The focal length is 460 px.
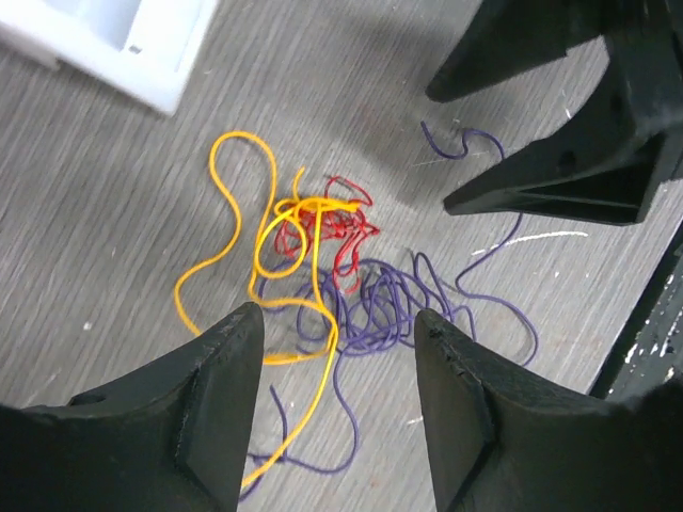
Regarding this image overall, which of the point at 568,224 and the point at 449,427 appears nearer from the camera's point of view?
the point at 449,427

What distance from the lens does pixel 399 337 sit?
255 millimetres

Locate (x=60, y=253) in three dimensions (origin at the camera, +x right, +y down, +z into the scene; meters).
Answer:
(-0.125, -0.001, 0.205)

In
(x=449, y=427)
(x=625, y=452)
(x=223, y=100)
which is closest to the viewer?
(x=625, y=452)

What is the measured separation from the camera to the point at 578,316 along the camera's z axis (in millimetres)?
289

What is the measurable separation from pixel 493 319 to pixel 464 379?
19.8 centimetres

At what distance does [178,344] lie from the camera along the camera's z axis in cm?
22.5

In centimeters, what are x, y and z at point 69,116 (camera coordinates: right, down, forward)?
(-11.7, -6.0, 19.8)

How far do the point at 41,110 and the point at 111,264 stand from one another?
71mm

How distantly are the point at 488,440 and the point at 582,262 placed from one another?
9.76 inches

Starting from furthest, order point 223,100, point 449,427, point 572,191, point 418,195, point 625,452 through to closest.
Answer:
1. point 418,195
2. point 223,100
3. point 572,191
4. point 449,427
5. point 625,452

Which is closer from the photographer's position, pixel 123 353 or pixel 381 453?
pixel 123 353

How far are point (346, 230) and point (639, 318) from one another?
0.712 ft

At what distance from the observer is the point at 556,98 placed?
10.23 inches

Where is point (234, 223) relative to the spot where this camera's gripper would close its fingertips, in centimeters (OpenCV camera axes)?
(-5.0, -3.4, 7.4)

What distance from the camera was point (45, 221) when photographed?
0.662ft

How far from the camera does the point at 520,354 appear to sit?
11.06 inches

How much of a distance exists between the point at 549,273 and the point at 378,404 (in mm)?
129

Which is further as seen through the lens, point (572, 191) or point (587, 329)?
point (587, 329)

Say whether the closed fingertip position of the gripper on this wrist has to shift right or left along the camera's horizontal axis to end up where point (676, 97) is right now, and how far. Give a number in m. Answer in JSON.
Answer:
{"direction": "right", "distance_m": 0.078}

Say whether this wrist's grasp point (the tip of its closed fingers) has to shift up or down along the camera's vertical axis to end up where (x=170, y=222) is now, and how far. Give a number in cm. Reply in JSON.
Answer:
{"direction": "up", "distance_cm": 3.4}

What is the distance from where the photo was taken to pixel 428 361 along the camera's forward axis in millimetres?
119

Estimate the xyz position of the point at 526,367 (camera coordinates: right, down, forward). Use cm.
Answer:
(11.5, 6.9, 28.4)

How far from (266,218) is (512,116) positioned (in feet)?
0.481

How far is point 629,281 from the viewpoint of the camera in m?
0.295

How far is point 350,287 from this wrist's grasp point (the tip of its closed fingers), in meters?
0.095

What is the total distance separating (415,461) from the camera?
27.3 centimetres
